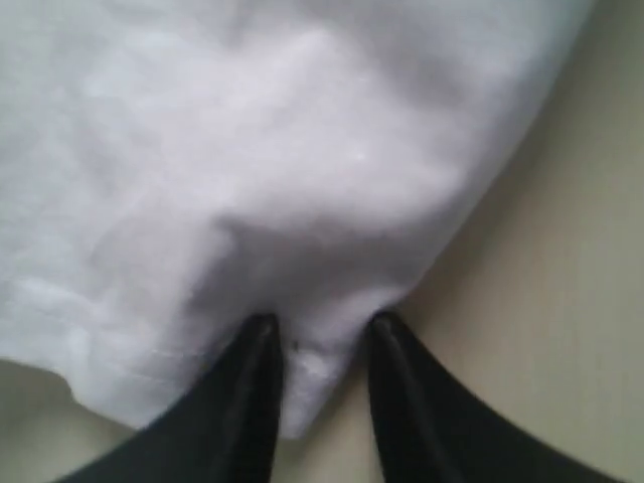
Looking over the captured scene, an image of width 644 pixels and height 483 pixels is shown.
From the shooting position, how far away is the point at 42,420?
0.13m

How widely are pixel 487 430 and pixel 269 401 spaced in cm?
4.0

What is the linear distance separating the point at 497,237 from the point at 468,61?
1.61 inches

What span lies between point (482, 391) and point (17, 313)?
11.8 cm

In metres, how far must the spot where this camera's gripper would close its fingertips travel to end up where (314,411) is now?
0.01

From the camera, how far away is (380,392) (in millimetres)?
98

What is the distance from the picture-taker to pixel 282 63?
0.12 meters

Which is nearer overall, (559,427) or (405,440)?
(405,440)

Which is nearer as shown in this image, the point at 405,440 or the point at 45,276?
the point at 405,440

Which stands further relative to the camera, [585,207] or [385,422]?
[585,207]

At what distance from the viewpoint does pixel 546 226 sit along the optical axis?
0.12 metres

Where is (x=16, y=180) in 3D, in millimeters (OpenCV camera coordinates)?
(-76, -10, 125)

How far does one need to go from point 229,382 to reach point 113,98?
76 millimetres

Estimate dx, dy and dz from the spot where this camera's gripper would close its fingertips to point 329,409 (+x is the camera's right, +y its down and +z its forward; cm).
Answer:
(0.1, 1.5, 0.4)

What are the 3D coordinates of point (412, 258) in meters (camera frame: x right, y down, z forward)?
(0.022, 0.009, 0.118)

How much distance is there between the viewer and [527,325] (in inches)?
4.62

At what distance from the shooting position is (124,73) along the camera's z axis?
121mm

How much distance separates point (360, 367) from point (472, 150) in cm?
5.8

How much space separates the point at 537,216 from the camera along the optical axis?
0.12 m

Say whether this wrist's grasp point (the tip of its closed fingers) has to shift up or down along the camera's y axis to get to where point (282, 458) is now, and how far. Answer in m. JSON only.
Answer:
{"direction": "down", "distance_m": 0.028}

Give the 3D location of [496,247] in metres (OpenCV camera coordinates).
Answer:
(0.042, 0.007, 0.117)

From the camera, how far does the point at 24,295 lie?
0.13 m

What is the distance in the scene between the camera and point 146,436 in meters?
0.07

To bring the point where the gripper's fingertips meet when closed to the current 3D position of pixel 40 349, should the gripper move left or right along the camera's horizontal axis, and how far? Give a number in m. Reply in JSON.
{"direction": "left", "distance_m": 0.074}

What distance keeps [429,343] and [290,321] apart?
34 mm
